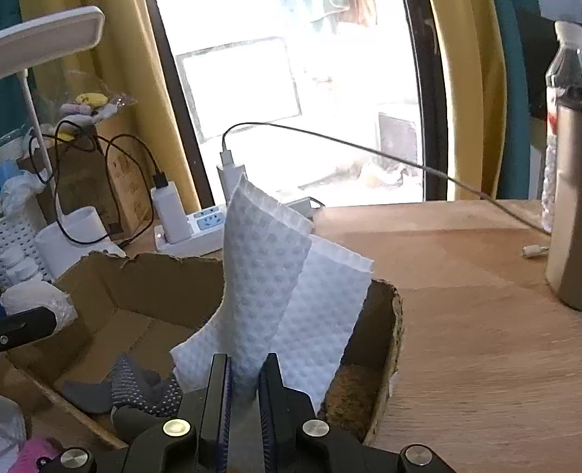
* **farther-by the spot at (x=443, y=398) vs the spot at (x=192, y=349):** 4.7 centimetres
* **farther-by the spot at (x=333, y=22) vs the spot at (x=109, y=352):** 110.2 centimetres
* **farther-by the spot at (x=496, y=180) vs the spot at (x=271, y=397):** 74.7 centimetres
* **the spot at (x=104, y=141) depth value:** 40.2 centimetres
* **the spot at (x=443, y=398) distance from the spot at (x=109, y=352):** 25.9 centimetres
